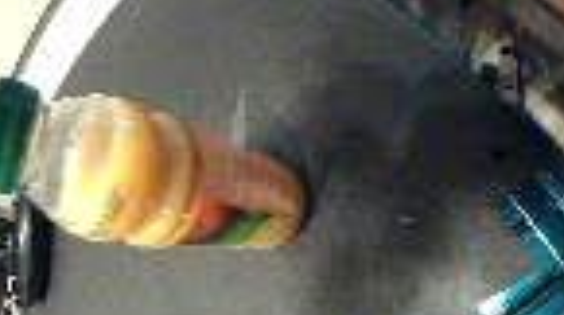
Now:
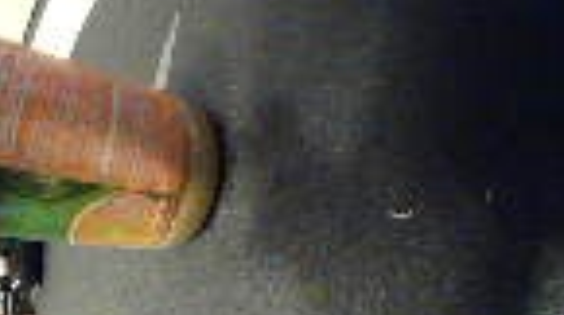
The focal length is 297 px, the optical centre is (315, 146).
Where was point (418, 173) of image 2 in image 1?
[409, 204]
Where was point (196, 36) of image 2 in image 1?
[264, 113]
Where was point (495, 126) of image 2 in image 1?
[441, 185]
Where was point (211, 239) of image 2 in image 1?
[297, 241]
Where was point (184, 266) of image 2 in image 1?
[274, 260]
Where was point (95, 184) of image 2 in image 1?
[264, 213]
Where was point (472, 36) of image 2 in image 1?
[433, 146]
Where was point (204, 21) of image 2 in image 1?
[268, 103]
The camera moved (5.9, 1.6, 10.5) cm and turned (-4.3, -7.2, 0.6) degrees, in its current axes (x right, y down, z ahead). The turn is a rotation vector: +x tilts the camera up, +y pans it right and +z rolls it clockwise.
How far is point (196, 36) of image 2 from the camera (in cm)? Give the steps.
Same point in image 1: (264, 113)
Lens distortion: too large to triangulate
Depth by eye ≈ 16.6 cm
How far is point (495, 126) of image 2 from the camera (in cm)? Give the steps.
Same point in image 1: (441, 185)
Lens distortion: too large to triangulate
Depth by eye ≈ 6.9 cm
